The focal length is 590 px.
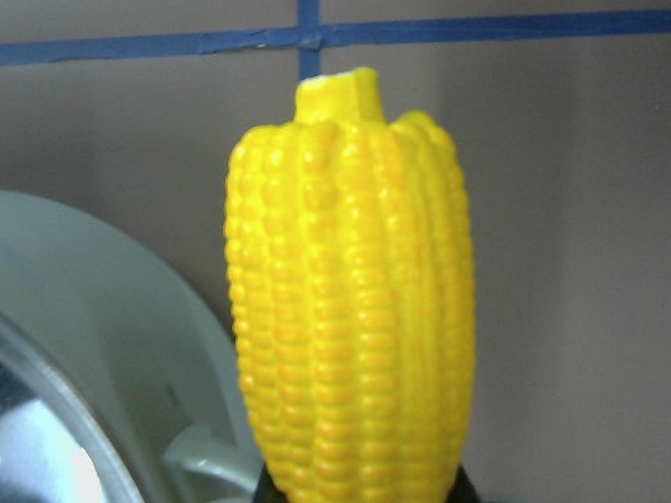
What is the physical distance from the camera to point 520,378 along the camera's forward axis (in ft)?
0.90

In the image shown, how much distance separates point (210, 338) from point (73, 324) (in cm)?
6.9

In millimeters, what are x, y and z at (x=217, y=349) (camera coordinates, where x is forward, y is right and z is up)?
(224, -45, -38)

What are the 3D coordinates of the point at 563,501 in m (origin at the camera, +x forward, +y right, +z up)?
(0.282, 0.108, -0.118)

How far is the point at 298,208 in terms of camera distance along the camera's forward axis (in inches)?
4.40

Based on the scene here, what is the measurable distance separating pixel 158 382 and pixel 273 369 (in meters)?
0.07

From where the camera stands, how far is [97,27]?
265mm

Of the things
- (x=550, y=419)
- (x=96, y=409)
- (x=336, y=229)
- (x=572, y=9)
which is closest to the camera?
(x=336, y=229)

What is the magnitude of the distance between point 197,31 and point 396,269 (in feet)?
0.64

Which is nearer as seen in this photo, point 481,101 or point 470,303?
point 470,303

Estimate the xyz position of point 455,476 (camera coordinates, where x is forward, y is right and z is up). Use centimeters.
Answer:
(13.0, 2.6, -4.9)

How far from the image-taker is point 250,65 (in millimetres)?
264

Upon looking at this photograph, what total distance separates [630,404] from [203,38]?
0.26 metres

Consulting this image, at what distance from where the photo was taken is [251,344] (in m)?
0.12

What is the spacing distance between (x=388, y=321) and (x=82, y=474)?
7.94 inches

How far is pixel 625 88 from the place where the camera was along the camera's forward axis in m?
0.26

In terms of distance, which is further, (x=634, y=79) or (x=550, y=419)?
(x=550, y=419)

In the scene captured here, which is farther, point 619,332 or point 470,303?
point 619,332

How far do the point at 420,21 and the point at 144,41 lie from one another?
123 millimetres

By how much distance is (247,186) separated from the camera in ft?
0.38

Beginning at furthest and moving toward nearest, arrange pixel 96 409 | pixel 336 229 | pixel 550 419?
pixel 550 419 > pixel 96 409 > pixel 336 229

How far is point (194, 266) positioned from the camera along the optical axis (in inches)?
10.86

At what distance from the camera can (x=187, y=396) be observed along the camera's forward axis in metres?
0.18
